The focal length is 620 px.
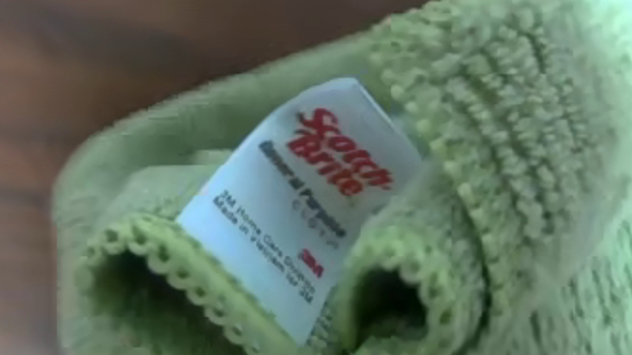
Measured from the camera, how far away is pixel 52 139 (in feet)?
0.446

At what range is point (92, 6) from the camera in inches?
5.48

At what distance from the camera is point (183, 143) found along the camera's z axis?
12.4 cm

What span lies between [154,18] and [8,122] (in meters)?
0.039

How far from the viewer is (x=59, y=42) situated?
138 millimetres

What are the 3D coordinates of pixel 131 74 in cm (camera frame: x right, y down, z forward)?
(-4.1, -2.3, 13.9)

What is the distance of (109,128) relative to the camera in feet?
0.452

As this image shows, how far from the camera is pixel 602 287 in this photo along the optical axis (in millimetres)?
131

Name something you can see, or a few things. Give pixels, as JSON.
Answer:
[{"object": "cloth", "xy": [579, 228]}]

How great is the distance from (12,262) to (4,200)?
1.3 centimetres

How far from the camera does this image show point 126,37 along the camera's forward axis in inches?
5.51

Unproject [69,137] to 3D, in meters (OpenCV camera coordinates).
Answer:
(-0.054, -0.009, 0.136)

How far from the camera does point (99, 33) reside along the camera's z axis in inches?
5.48

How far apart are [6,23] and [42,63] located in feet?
0.038
